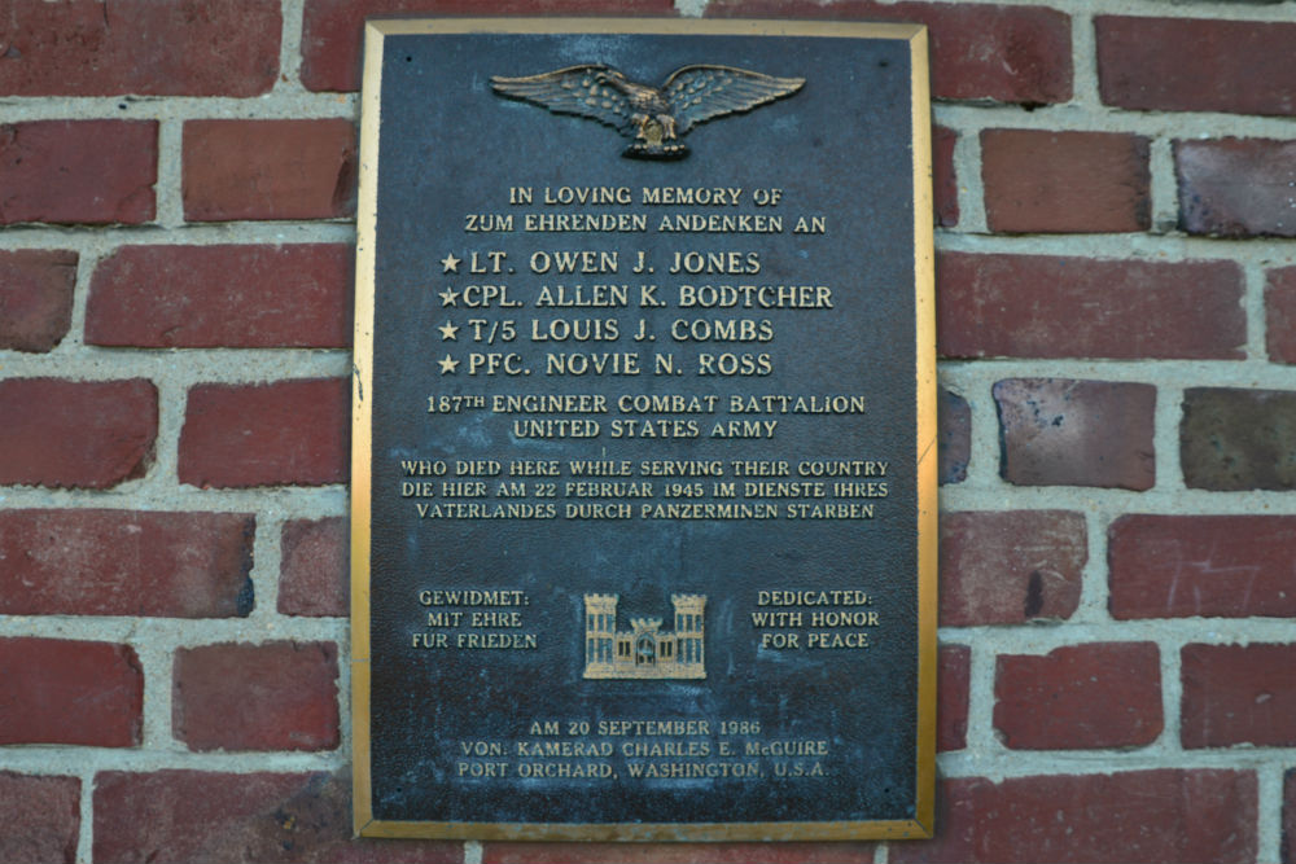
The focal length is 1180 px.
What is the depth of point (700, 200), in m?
0.82
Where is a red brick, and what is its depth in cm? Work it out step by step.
Position in the image: (1089, 307)
Edge pixels: (938, 302), (1244, 315)
Size in the image = sqrt((1244 - 938)**2 + (315 - 302)**2) = 306 px
Physical size ~ 21.4 cm
Depth = focal length * physical size / size in the image = 1180 * 21.4 / 306 = 82.5 cm
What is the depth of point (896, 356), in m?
0.81
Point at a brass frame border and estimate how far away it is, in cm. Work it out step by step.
Position in the image: (922, 426)
Edge pixels: (624, 18), (669, 834)
Size in the image = sqrt((669 - 624)**2 + (834 - 18)**2) = 817 px
Physical size ~ 55.5 cm
Depth = focal length * physical size / size in the image = 1180 * 55.5 / 817 = 80.2 cm
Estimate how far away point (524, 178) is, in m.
0.82
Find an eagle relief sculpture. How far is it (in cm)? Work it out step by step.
Position in the image: (648, 102)
Edge pixels: (493, 87), (791, 95)
Size in the image = sqrt((791 - 493)**2 + (95 - 87)**2) = 298 px
Physical size ~ 20.8 cm
Depth = focal length * physical size / size in the image = 1180 * 20.8 / 298 = 82.4 cm
